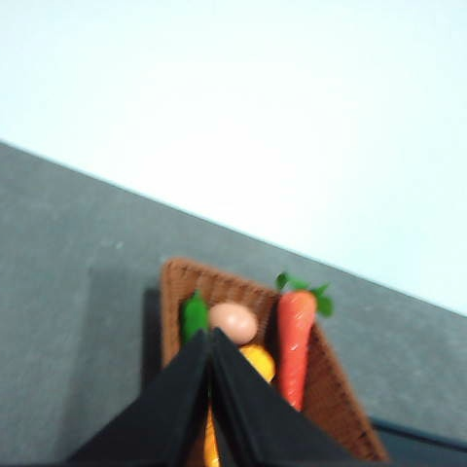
A stop to keep the carrot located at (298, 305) from being shoved away by the gripper should go on which side of the carrot, right or left, in the camera's view? -> right
When the gripper slides sideways to push the carrot, which side of the gripper trails, right or left, from the camera's view? -> left
